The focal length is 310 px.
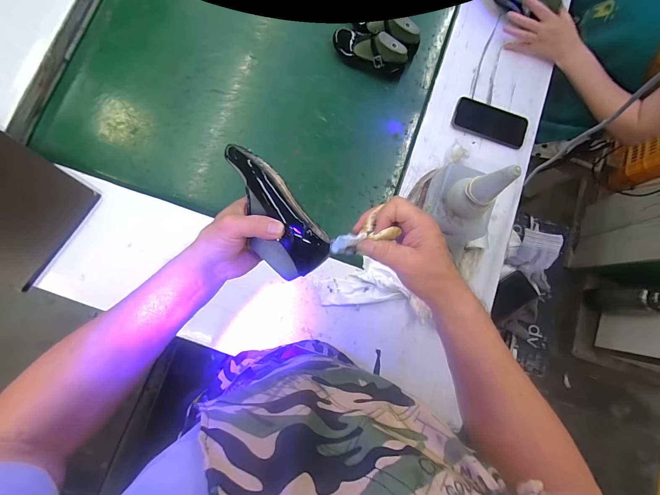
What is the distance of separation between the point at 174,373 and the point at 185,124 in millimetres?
946

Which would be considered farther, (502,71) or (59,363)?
(502,71)

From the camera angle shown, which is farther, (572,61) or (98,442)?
(98,442)

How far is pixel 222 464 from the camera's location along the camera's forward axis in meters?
0.187

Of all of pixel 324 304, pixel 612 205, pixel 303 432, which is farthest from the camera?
pixel 612 205

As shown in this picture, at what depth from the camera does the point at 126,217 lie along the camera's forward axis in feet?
2.138

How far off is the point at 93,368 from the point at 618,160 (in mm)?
1967

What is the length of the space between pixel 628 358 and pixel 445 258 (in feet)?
5.006

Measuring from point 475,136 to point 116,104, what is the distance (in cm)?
81.9

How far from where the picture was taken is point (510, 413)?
31.3cm

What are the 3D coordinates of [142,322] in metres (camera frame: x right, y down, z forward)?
(-0.194, 0.078, 0.325)

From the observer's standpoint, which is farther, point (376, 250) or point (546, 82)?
point (546, 82)

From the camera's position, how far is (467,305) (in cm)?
32.9

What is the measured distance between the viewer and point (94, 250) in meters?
0.640

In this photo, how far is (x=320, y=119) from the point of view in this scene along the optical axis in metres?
0.739

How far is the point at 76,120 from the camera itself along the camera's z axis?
745 mm

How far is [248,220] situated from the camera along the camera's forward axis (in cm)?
34.8

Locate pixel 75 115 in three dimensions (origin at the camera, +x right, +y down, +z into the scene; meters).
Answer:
(-0.607, -0.314, 0.746)

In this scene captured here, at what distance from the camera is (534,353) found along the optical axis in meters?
0.733

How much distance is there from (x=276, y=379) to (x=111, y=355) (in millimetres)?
164

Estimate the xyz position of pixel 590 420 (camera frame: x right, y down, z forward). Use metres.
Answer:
(1.117, 0.742, 1.339)

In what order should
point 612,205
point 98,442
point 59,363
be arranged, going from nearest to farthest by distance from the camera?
point 59,363 < point 98,442 < point 612,205

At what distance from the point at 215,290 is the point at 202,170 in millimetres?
462
